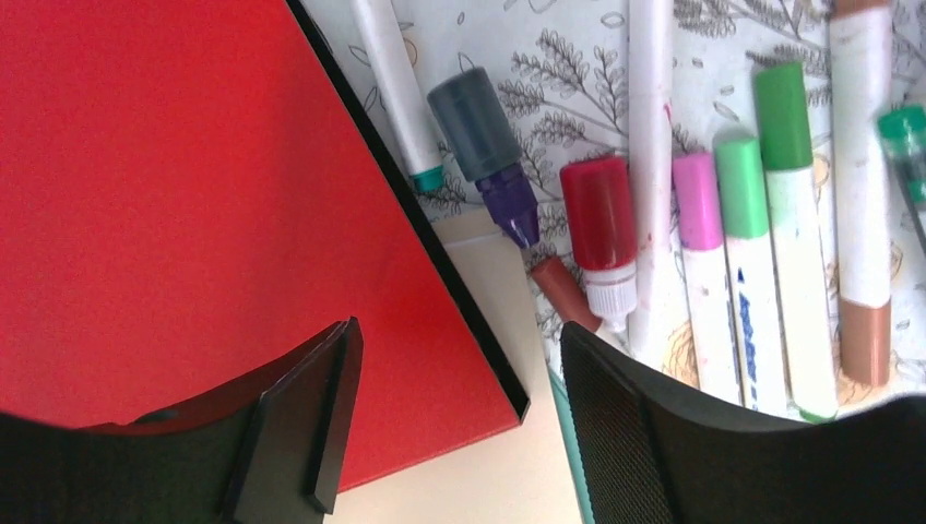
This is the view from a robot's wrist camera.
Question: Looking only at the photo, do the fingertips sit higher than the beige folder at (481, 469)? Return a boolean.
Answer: True

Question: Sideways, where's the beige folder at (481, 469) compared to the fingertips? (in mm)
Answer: 8 to the right

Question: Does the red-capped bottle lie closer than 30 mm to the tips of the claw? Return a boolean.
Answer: False

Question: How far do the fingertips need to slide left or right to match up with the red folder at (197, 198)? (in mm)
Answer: 93 to the left

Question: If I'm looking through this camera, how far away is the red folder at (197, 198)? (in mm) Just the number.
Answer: 166

